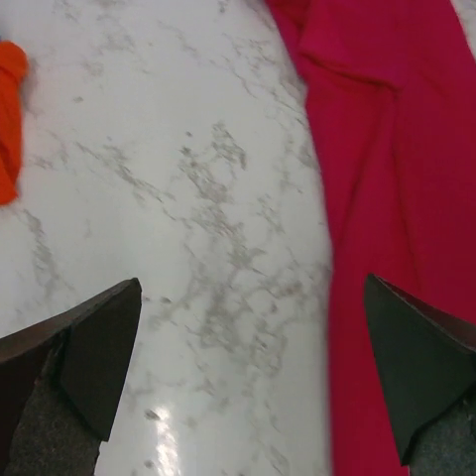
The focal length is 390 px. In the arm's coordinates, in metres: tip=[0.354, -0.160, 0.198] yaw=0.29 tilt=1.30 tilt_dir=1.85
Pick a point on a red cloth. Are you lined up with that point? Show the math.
Red cloth: at (425, 212)
Where the gripper would land if lowered straight down: (246, 353)
Error right in the image ≈ 0.164 m
Error up in the image ≈ 0.122 m
Image right, in the arm's axes = (cos(yaw), sin(yaw)) = (cos(0.29), sin(0.29)) = (0.958, 0.286)
Image up, in the arm's axes = (-sin(yaw), cos(yaw)) = (-0.286, 0.958)
Move = error right × image right + error up × image up = 0.164 × (0.958, 0.286) + 0.122 × (-0.286, 0.958) = (0.122, 0.164) m
Target = tip + move = (0.354, -0.160) + (0.122, 0.164) = (0.476, 0.004) m
Distance to move = √(0.122² + 0.164²) = 0.204 m
Lined up (within 0.02 m)? 0.204 ≥ 0.02, so no
